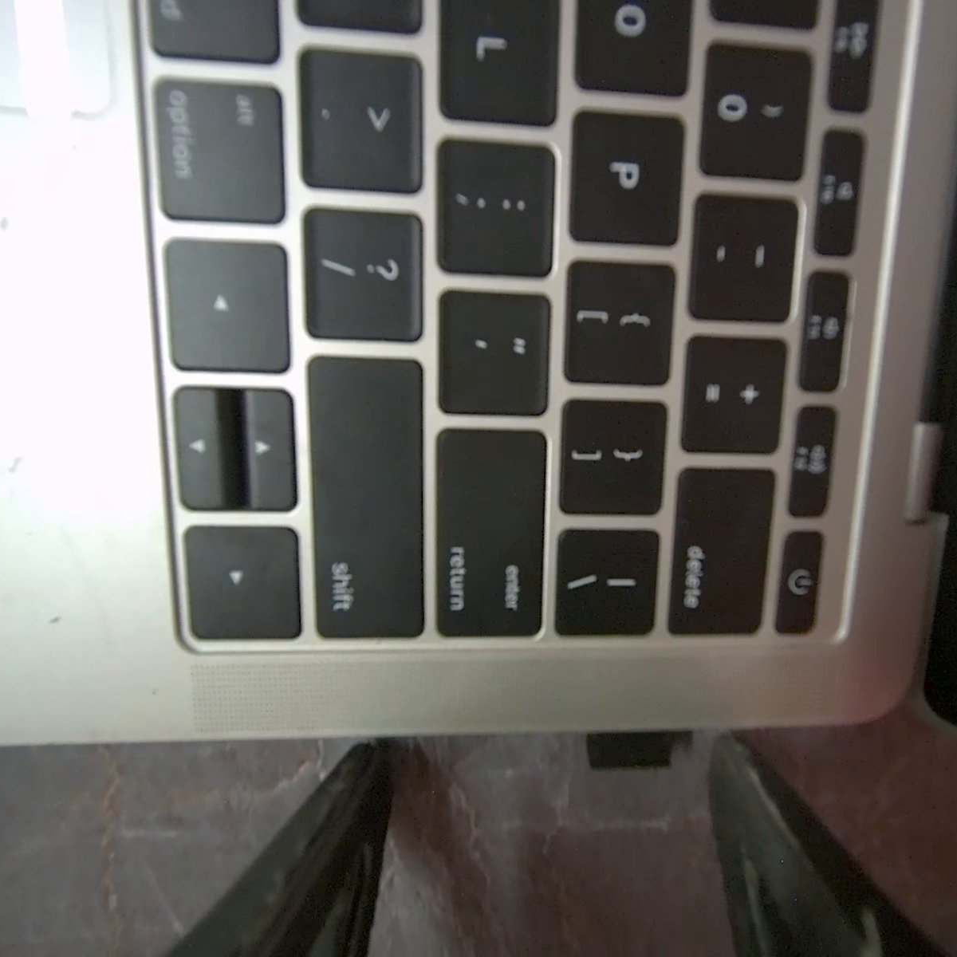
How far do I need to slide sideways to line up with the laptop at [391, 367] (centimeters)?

My estimate is 2.3 cm left.

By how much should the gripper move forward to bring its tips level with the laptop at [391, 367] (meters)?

About 0.014 m along the axis.

